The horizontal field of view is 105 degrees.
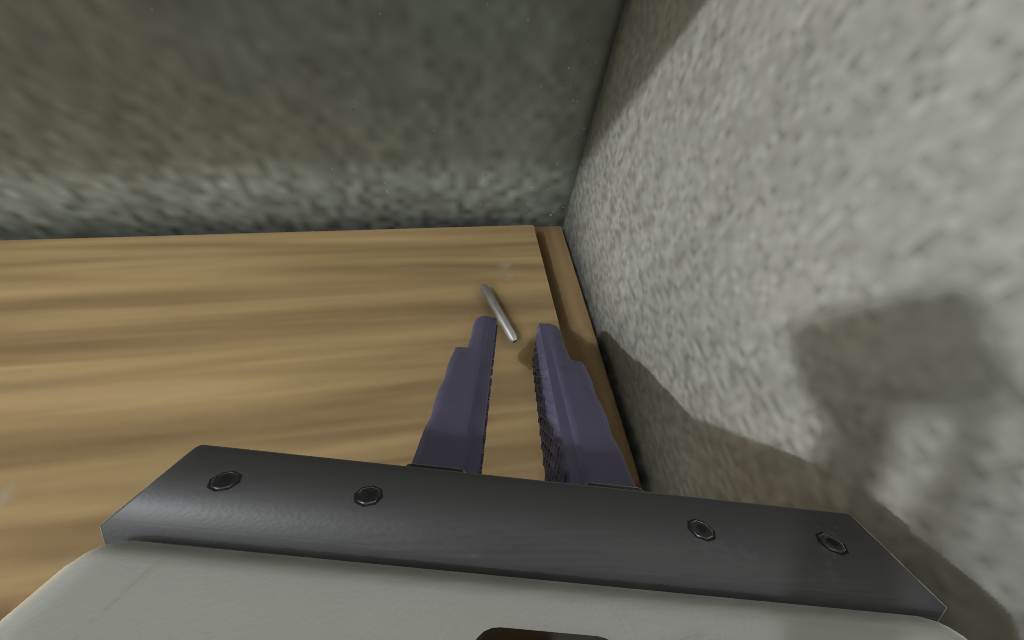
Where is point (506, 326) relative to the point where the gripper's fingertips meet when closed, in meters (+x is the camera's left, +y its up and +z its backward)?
(0.005, 0.007, -0.041)

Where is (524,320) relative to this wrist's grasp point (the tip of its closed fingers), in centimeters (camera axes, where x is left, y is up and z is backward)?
(-0.7, 1.1, -5.2)

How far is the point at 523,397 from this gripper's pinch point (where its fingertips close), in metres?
0.041

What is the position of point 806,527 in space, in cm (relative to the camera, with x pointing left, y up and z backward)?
(-5.5, -3.9, -7.3)

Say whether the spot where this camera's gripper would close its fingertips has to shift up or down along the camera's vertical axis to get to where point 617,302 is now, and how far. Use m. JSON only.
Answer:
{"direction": "up", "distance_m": 0.022}

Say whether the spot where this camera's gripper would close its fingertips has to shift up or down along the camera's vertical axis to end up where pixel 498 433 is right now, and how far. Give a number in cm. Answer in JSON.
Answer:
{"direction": "down", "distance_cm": 5.1}

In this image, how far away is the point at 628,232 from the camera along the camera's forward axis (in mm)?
223

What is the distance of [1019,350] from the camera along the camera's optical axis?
0.074 metres

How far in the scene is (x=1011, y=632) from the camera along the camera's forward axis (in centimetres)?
7.8

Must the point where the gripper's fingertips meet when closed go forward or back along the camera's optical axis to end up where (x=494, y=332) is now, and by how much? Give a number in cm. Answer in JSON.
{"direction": "back", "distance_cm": 2.6}

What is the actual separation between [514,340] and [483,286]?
4.6 cm

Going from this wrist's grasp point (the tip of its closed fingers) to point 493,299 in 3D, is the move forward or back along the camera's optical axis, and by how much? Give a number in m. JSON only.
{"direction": "forward", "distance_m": 0.052}

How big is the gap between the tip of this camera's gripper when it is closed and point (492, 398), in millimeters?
41

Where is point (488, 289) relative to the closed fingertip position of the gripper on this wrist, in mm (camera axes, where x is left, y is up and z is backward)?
(17, 32, -56)

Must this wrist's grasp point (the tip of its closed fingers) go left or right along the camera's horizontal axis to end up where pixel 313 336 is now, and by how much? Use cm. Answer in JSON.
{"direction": "left", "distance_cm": 12.2}

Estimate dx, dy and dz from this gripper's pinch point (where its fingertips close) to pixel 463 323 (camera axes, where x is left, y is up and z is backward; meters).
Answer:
(0.033, 0.009, -0.046)

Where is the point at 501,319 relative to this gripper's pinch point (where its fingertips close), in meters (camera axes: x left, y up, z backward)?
(0.008, 0.012, -0.044)

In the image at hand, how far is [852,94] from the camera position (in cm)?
10.0
